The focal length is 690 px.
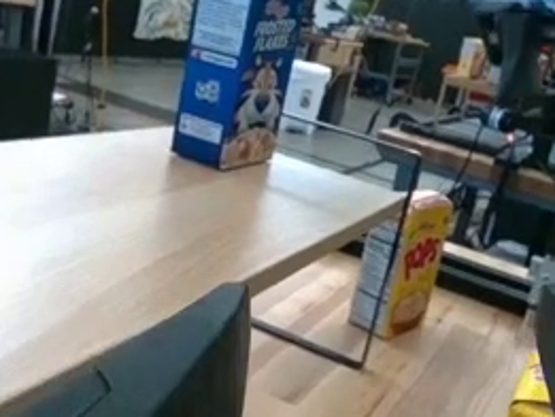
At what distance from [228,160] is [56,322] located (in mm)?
244

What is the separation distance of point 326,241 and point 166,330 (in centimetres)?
29.2

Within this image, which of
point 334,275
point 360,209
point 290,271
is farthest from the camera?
point 334,275

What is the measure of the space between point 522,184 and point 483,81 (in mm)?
515

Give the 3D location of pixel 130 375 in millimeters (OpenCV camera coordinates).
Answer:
(-15, 18, 75)

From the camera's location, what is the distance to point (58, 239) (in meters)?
0.29

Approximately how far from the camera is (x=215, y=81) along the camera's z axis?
17.64 inches

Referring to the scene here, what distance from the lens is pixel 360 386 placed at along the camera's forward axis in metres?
0.52

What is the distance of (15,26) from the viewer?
3811 mm

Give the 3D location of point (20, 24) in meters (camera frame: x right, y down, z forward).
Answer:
(-1.374, -0.991, 3.816)

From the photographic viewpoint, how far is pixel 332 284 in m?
0.71

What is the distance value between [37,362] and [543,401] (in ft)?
0.67

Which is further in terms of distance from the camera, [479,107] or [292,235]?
[479,107]

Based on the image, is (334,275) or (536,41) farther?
(334,275)

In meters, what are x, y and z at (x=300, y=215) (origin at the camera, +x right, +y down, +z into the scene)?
(0.014, 0.004, 0.402)

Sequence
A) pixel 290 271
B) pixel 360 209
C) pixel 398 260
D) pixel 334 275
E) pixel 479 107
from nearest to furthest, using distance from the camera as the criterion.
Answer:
pixel 290 271, pixel 360 209, pixel 398 260, pixel 334 275, pixel 479 107

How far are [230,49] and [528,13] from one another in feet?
0.75

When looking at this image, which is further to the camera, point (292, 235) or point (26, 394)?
point (292, 235)

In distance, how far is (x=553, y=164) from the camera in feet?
6.01

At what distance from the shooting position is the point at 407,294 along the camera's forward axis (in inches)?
24.14

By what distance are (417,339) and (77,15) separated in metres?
4.51

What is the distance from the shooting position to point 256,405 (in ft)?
1.55

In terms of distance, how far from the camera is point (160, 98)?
5.20 m
